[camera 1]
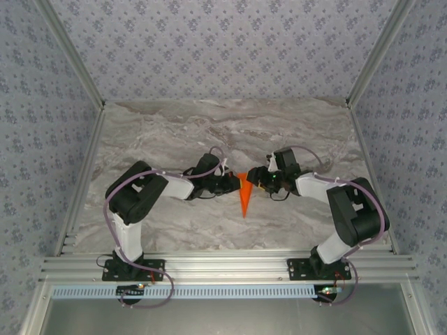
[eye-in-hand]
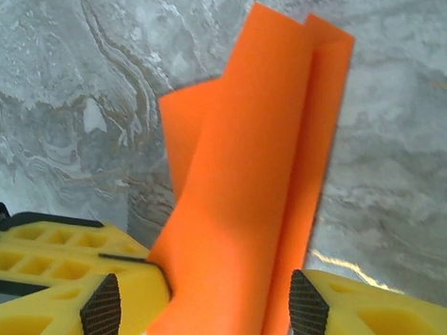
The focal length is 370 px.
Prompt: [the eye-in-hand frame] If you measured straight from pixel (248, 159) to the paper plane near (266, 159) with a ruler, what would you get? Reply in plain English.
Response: I'd say 0.2 inches.

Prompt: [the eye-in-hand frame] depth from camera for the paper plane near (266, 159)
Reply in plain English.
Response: The camera is 4.0 inches from the paper plane near (266, 159).

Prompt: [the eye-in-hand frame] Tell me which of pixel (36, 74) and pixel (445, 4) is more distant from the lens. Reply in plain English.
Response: Probably pixel (36, 74).

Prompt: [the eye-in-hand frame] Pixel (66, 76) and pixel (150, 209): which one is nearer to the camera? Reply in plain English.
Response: Pixel (150, 209) sits closer.

